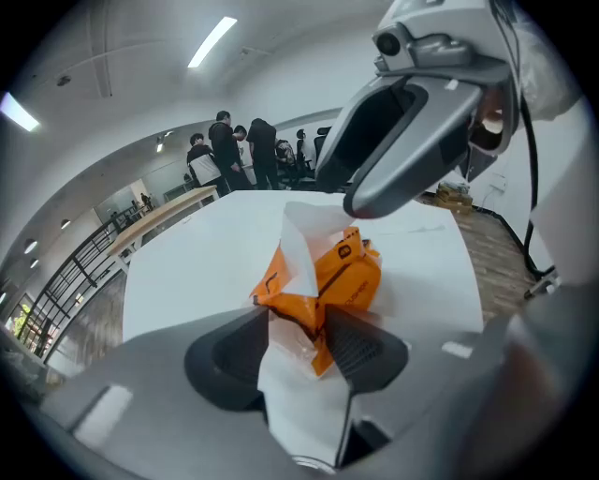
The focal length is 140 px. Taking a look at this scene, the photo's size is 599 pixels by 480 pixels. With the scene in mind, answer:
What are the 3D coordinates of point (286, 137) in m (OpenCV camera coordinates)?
(-0.190, -2.030, 2.432)

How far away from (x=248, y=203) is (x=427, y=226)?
51.0 cm

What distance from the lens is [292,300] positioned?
3.50 inches

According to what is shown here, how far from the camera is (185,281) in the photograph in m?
0.224

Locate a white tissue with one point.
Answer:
(299, 246)

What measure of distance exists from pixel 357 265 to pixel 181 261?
0.372 metres

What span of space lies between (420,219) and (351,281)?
10.26 inches

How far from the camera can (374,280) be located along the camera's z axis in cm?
10.5

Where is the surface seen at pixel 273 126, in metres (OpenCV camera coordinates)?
(-0.456, -2.280, 2.359)

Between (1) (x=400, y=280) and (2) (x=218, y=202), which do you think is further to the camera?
(2) (x=218, y=202)

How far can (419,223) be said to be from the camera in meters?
0.225

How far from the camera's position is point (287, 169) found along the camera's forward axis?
2284 millimetres

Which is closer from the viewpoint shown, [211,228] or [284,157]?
[211,228]

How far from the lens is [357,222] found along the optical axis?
0.270 meters

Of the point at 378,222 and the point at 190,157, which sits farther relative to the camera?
the point at 190,157

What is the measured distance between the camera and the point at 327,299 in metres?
0.097

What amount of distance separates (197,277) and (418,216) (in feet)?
1.519

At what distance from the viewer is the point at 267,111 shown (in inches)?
85.69
